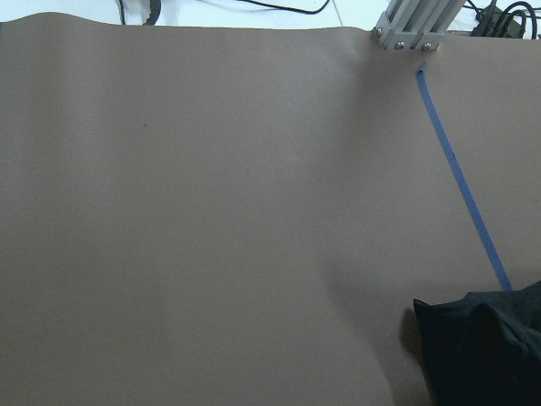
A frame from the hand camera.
How far off is the spot at pixel (398, 393) from whoever took this picture?
a) 294 mm b) 144 mm
a
How far away does the spot at pixel (27, 329) sit from the point where this was shot?
a) 123 mm b) 266 mm
b
What is the distance between the camera and the spot at pixel (262, 255)?
a) 322 mm b) 612 mm c) 2210 mm d) 1163 mm
a
